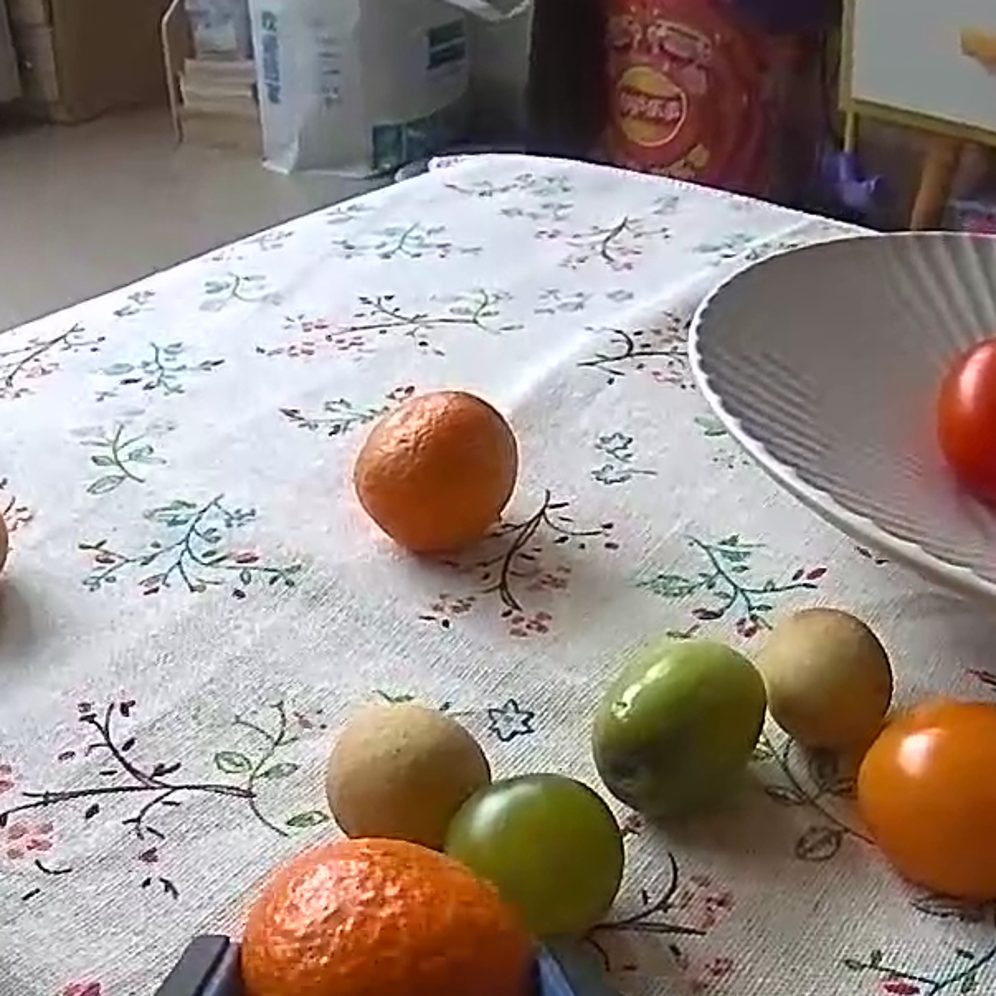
Setting something down next to the big mandarin @ (379, 960) but not between the orange tomato @ (967, 796) and the big mandarin @ (379, 960), which side of the big mandarin @ (379, 960) should it go, right or left? Return JSON.
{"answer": "left"}
If this photo were mirrored left to right, would the light green fruit @ (682, 714) end up on the left half? Return JSON.
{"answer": "yes"}
In standard image pixel coordinates, would the check x(the big mandarin @ (379, 960)) < x(the small tan fruit @ (820, 663)) pass? Return JSON.
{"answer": "yes"}
Suppose the big mandarin @ (379, 960) and the light green fruit @ (682, 714) were shifted, keeping their distances from the camera, so it looked straight through both. Which would be in front, the big mandarin @ (379, 960) or the light green fruit @ (682, 714)? Return JSON.
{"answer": "the big mandarin"}
A rangefinder aimed at the big mandarin @ (379, 960) accidentally measured the light green fruit @ (682, 714) instead. Is the resulting reading for the big mandarin @ (379, 960) too high or too low? Return JSON.
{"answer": "too high"}
